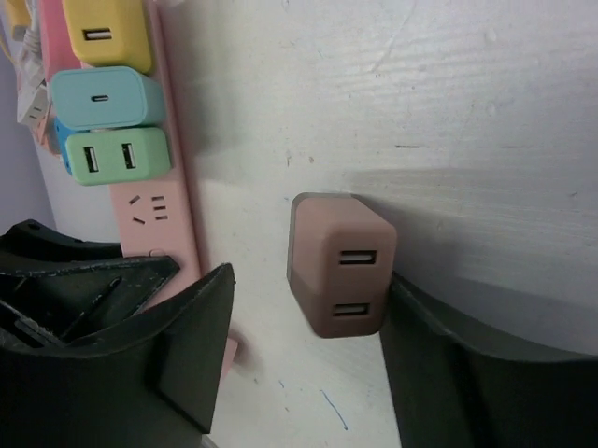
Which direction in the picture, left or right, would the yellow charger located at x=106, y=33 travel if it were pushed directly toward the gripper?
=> Right.
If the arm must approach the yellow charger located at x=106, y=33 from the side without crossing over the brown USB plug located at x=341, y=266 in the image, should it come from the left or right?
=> Left.
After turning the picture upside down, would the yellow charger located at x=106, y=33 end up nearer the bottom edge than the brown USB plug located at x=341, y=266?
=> Yes.
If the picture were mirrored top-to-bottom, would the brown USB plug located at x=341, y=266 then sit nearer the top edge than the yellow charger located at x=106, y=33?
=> Yes.
